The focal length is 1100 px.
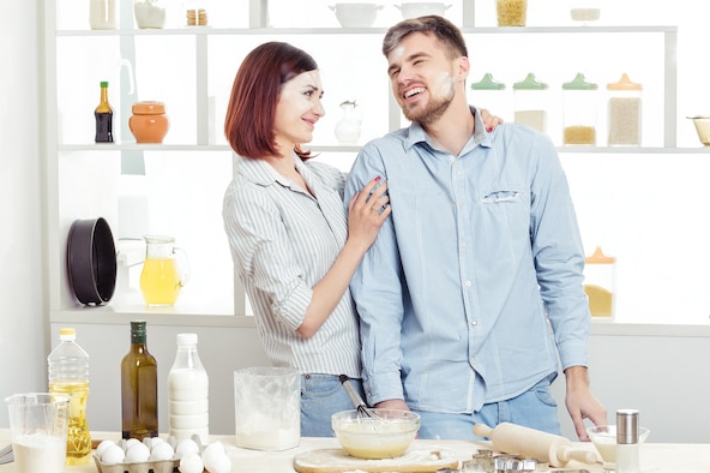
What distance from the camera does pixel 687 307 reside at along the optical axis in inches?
147

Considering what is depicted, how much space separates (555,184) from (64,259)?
1.70 m

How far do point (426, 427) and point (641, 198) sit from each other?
62.9 inches

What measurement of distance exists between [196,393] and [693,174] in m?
2.37

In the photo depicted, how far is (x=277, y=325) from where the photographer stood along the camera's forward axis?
8.74ft

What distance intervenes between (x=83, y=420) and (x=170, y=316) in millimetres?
1476

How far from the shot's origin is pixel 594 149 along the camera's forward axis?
3.40m

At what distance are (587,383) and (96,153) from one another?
2.00 meters

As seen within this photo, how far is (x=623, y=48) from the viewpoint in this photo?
3798 millimetres

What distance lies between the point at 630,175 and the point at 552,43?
0.54 metres

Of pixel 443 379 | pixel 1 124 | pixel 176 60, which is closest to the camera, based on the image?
pixel 443 379

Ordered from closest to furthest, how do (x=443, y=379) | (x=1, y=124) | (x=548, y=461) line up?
(x=548, y=461) < (x=443, y=379) < (x=1, y=124)

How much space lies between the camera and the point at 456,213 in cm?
271

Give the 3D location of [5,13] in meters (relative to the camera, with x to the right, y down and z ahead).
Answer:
(-1.06, -0.68, 3.37)

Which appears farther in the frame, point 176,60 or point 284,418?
point 176,60

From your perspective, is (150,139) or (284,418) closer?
(284,418)

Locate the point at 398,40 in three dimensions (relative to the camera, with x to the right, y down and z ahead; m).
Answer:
(0.11, -0.49, 2.78)

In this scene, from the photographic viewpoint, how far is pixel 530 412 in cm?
269

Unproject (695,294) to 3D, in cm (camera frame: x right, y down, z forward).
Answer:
(120, 21, 390)

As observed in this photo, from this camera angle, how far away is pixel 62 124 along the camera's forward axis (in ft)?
12.0

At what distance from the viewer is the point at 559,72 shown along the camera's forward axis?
3.82 m

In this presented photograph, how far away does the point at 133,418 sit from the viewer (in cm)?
209

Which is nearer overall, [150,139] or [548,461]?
[548,461]
